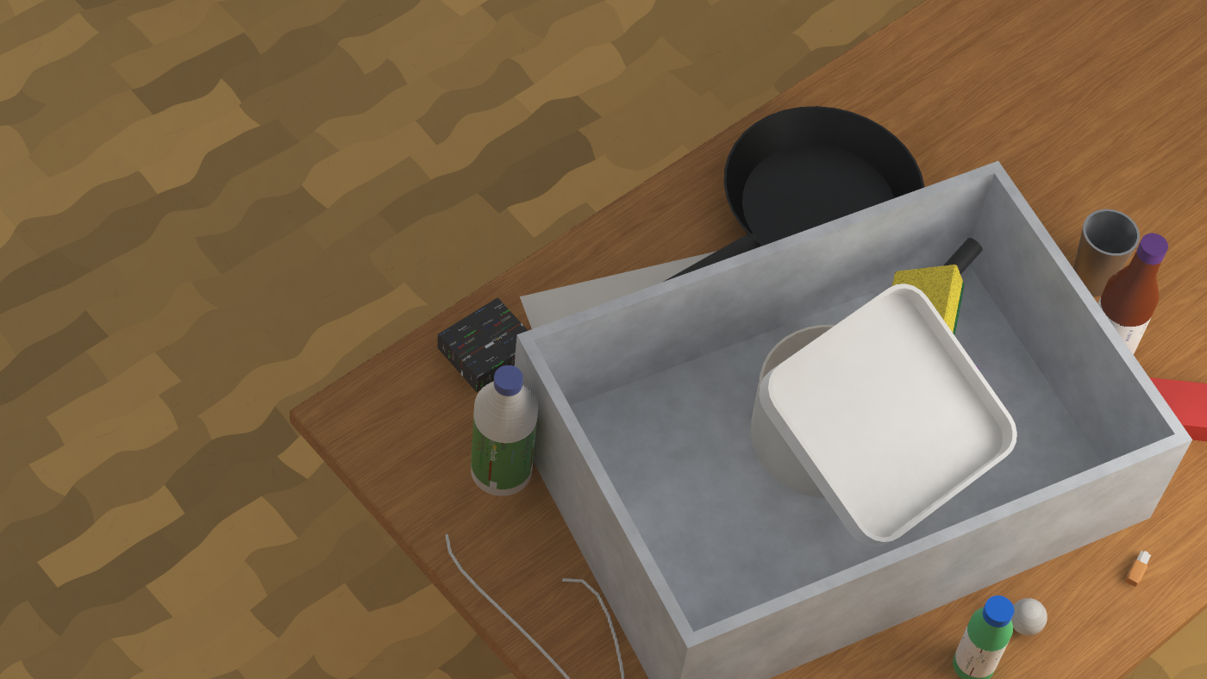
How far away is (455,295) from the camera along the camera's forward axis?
3.537 metres

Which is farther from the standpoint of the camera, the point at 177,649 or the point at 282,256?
the point at 282,256

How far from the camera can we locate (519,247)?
3592 millimetres

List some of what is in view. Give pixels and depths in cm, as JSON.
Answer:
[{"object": "box", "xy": [482, 343], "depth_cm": 272.1}, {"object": "cup", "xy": [1104, 247], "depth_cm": 285.0}]

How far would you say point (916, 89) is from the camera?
3011 millimetres

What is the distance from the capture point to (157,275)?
3.518m

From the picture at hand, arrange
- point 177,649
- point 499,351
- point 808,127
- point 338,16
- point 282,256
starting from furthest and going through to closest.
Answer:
1. point 338,16
2. point 282,256
3. point 177,649
4. point 808,127
5. point 499,351

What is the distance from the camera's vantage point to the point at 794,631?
247.4 centimetres

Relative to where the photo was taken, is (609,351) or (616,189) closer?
(609,351)

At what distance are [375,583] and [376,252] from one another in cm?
54.6

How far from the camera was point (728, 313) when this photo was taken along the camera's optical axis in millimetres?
2710

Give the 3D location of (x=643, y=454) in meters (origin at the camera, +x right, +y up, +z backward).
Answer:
(0.044, -0.128, -2.689)

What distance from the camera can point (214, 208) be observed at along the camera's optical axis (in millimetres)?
3590

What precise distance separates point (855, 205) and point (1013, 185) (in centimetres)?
23.8

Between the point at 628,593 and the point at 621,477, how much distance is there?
200 mm

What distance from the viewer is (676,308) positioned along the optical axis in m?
2.646

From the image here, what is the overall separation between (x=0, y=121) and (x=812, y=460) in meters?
1.665

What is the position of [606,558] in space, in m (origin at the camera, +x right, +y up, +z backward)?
(0.003, -0.230, -2.537)
